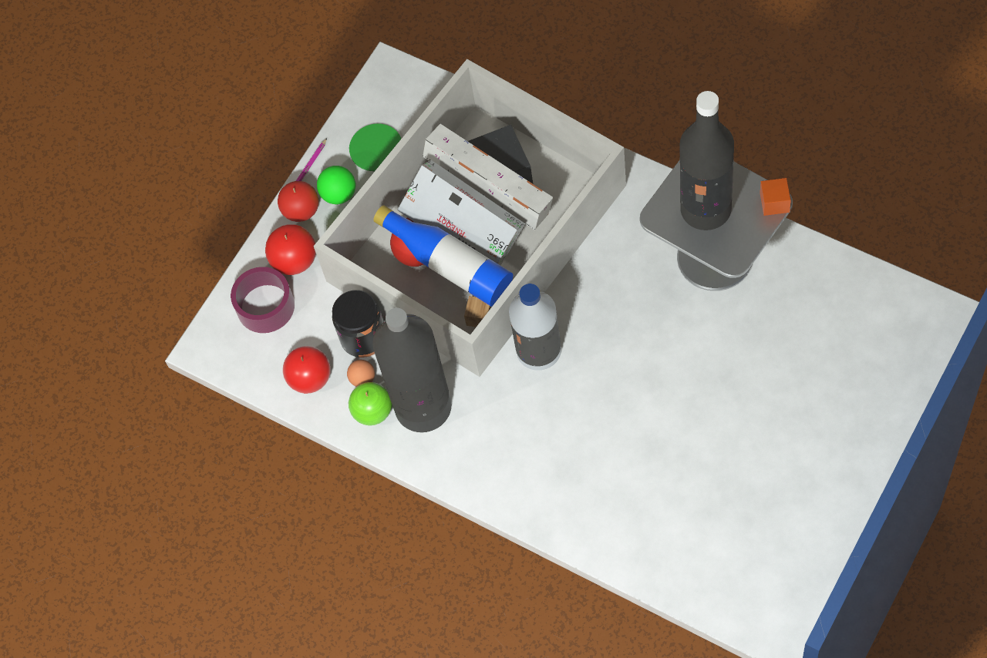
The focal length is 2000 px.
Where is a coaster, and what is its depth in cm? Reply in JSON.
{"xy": [372, 146], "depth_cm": 325.1}
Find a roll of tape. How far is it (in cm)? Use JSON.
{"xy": [256, 281], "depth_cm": 314.6}
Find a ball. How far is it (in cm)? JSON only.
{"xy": [336, 185], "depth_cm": 316.3}
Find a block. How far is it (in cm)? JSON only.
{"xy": [475, 311], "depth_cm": 306.8}
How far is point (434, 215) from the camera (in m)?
3.069
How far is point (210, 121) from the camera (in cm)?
434.5
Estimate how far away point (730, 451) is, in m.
2.974
